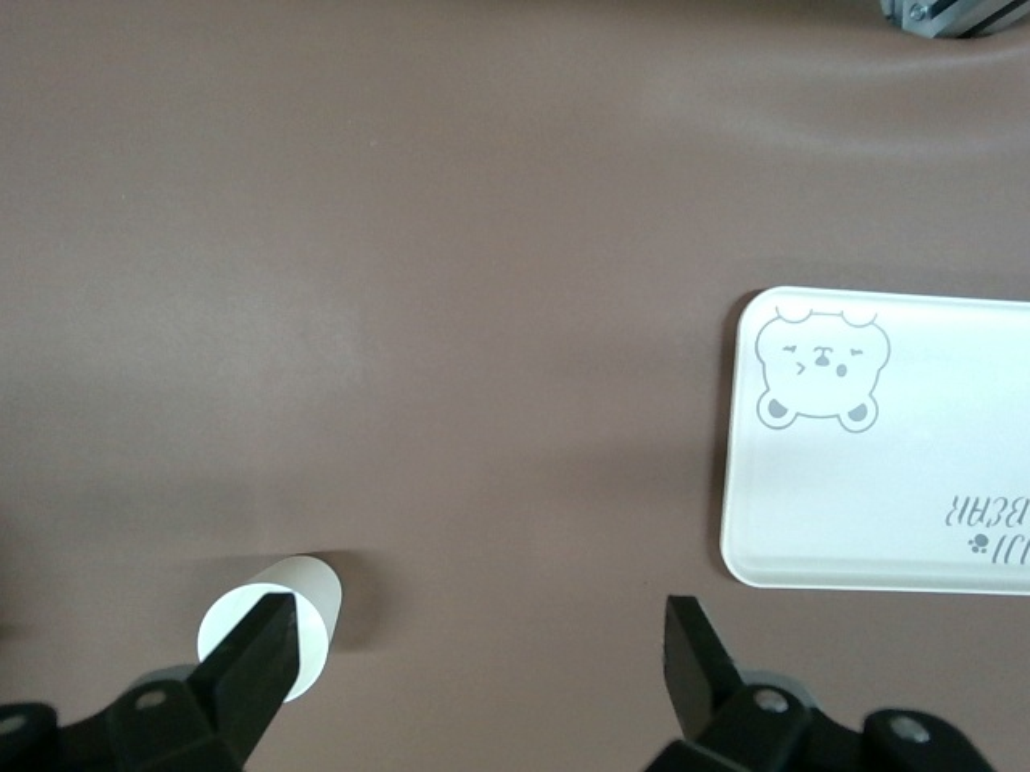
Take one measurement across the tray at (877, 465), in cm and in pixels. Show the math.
Actual size ~ 22.1 cm
Edge pixels: (874, 589), (882, 295)
Size in pixels = sqrt((882 - 874)**2 + (589 - 295)**2) = 294 px
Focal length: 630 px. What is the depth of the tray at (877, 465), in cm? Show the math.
Depth = focal length * actual size / size in pixels = 630 * 22.1 / 294 = 47.4 cm
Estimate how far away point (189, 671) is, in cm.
11.8
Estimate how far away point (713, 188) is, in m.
0.447
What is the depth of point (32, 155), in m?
0.421
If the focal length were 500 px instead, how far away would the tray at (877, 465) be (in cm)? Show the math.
Depth = focal length * actual size / size in pixels = 500 * 22.1 / 294 = 37.6 cm
